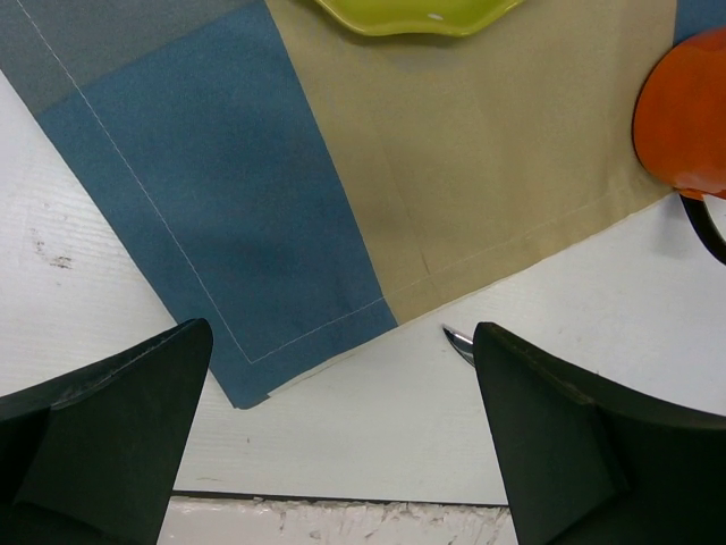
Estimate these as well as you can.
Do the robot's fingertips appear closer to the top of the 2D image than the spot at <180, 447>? yes
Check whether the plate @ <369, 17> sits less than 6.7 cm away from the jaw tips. no
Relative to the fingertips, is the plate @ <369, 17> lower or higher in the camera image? higher
